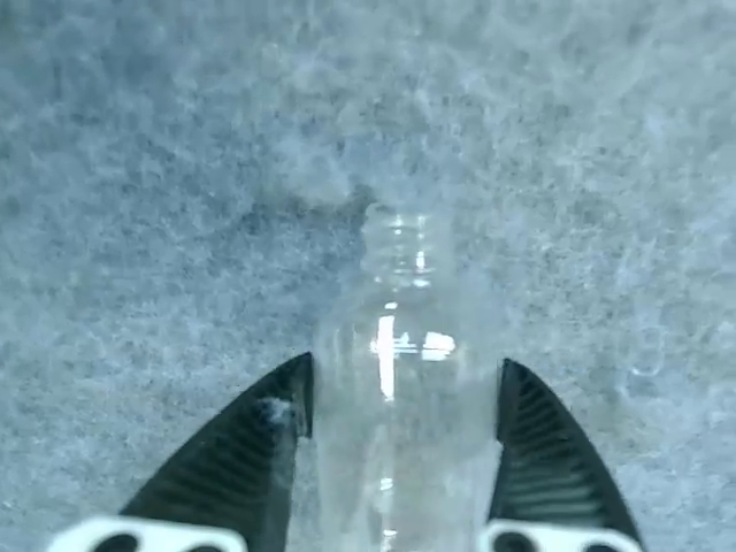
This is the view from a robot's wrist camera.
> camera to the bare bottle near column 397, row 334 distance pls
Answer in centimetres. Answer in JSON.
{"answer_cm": 12.4}
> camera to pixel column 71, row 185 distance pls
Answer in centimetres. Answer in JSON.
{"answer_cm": 11.7}
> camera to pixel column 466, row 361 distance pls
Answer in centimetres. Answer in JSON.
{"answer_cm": 12.6}
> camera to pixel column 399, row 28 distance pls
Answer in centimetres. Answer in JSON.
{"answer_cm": 10.8}
